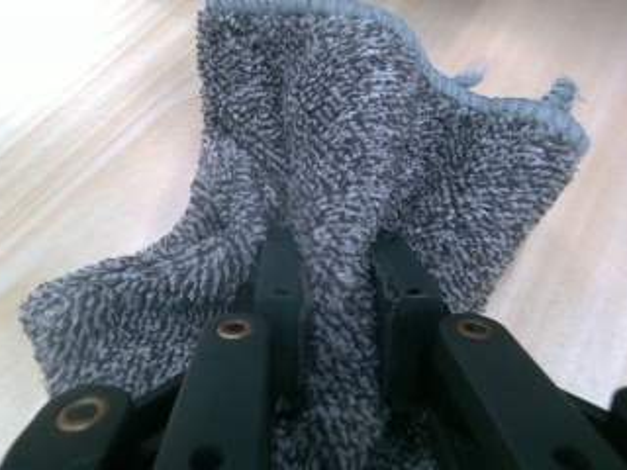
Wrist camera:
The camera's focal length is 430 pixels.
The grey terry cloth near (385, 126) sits 9.5 cm from the camera.
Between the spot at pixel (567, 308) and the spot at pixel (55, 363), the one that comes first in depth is the spot at pixel (55, 363).
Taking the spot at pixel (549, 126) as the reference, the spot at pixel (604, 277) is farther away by 3.0 cm.
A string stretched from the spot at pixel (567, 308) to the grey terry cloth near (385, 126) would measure 8.0 cm.
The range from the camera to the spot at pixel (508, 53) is 16.2 cm.
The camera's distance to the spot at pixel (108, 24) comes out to 14.2 cm.
